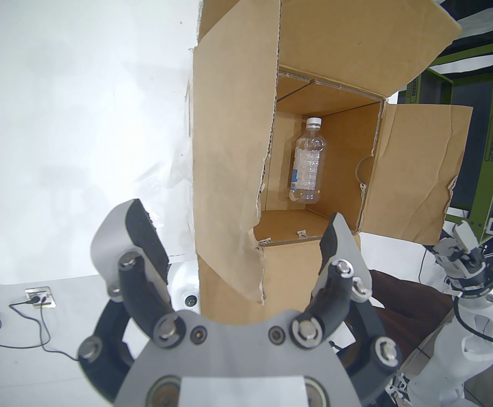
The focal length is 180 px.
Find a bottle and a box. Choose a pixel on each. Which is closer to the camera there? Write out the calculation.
Bottle: at (306, 165), depth ≈ 39.2 cm
Box: at (231, 135), depth ≈ 14.5 cm
Comparison: 14.5 < 39.2
Closer to the camera: box
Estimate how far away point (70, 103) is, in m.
0.278
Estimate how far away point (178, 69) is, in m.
0.319
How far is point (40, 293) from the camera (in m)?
0.827
